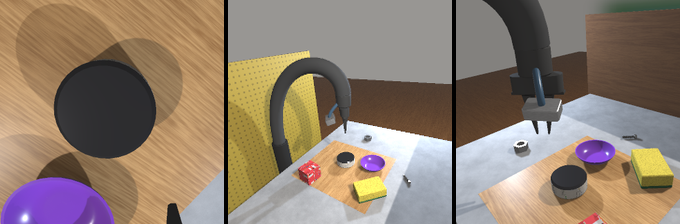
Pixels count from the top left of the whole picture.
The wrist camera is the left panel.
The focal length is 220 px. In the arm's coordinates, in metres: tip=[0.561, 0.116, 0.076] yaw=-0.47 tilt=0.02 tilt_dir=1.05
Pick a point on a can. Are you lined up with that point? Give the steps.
Can: pixel (105, 108)
Spot straight below the gripper: (161, 113)
Gap right in the picture: about -0.051 m
Gap up in the picture: about 0.016 m
Picture right, in the arm's axes = (cos(yaw), sin(yaw)) = (cos(-0.47), sin(-0.47)) = (0.892, -0.453)
Picture up, in the arm's axes = (-sin(yaw), cos(yaw)) = (0.453, 0.892)
Move = gap right * picture right + gap up * picture up = -0.051 * (0.892, -0.453) + 0.016 * (0.453, 0.892) = (-0.038, 0.037) m
New position = tip + move = (0.561, 0.116) + (-0.038, 0.037) = (0.523, 0.153) m
Length of the move = sqrt((-0.038)^2 + 0.037^2) = 0.053 m
Lined up (within 0.02 m)? 0.053 >= 0.02, so no
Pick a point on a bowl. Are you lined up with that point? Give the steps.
Bowl: pixel (56, 203)
Spot straight below the gripper: (161, 113)
Gap right in the picture: about -0.113 m
Gap up in the picture: about -0.096 m
Picture right, in the arm's axes = (cos(yaw), sin(yaw)) = (cos(-0.47), sin(-0.47)) = (0.892, -0.453)
Picture up, in the arm's axes = (-sin(yaw), cos(yaw)) = (0.453, 0.892)
Move = gap right * picture right + gap up * picture up = -0.113 * (0.892, -0.453) + (-0.096) * (0.453, 0.892) = (-0.144, -0.034) m
New position = tip + move = (0.561, 0.116) + (-0.144, -0.034) = (0.417, 0.082) m
Length of the move = sqrt((-0.144)^2 + (-0.034)^2) = 0.148 m
Lined up (within 0.02 m)? 0.148 >= 0.02, so no
